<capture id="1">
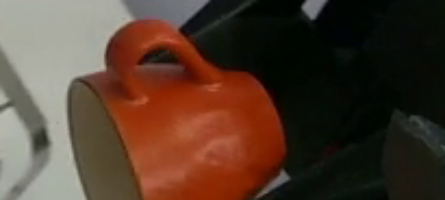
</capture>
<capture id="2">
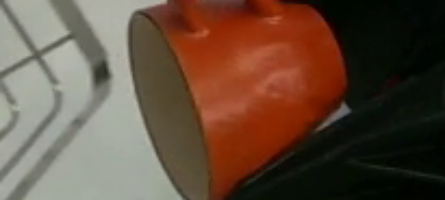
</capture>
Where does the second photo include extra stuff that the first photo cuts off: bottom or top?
bottom

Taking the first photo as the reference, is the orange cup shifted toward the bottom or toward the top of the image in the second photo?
toward the top

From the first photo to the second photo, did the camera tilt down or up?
down

